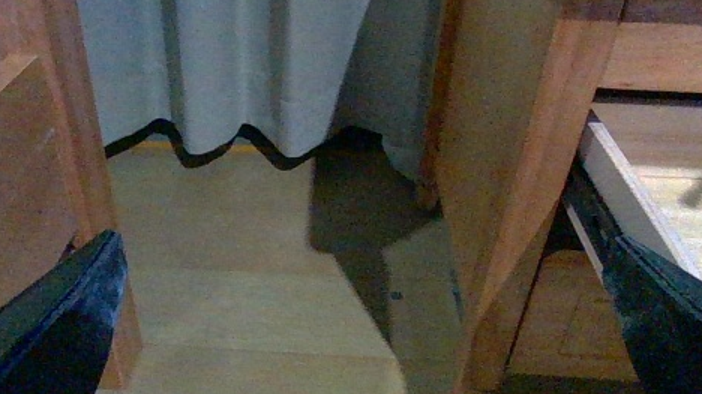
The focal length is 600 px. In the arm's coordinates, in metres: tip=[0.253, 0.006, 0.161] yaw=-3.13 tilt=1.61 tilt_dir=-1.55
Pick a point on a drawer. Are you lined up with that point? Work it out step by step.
Drawer: at (690, 176)
Spot straight below the gripper: below the picture
Error right in the picture ~ 0.235 m
Error up in the picture ~ 0.238 m
Picture right, in the arm's axes = (cos(yaw), sin(yaw)) = (cos(-3.13), sin(-3.13)) = (-1.000, -0.012)
Picture up, in the arm's axes = (-sin(yaw), cos(yaw)) = (0.012, -1.000)
Move = error right * picture right + error up * picture up = 0.235 * (-1.000, -0.012) + 0.238 * (0.012, -1.000) = (-0.232, -0.241) m
Target = tip + move = (0.253, 0.006) + (-0.232, -0.241) = (0.021, -0.235) m
Length of the move = sqrt((-0.232)**2 + (-0.241)**2) = 0.335 m
Lined up (within 0.02 m)? 0.335 >= 0.02, so no
